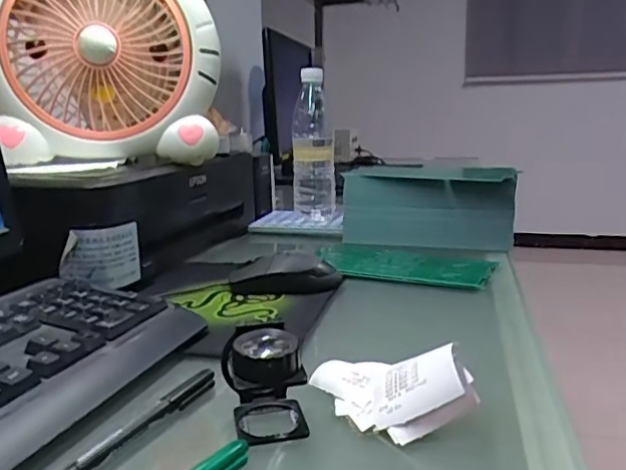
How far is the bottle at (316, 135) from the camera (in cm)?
86.0
